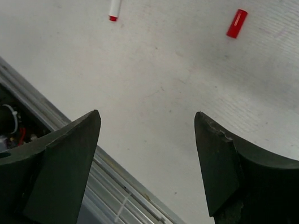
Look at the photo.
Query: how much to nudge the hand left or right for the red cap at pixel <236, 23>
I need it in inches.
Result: Just about 3.8 in right.
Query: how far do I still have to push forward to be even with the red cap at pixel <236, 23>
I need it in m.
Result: Roughly 0.133 m ahead of the tips.
